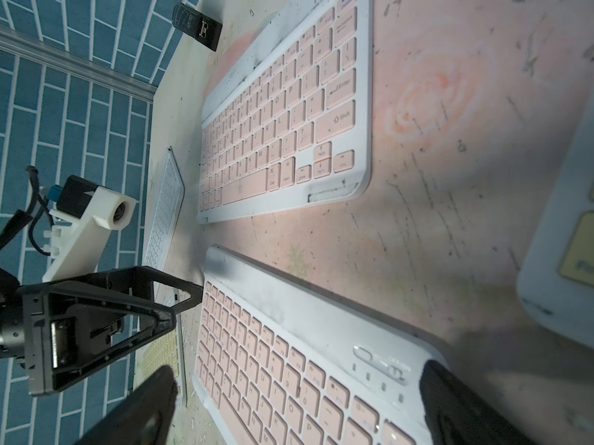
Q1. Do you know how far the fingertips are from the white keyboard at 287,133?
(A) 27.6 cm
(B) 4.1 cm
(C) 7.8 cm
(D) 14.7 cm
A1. (D) 14.7 cm

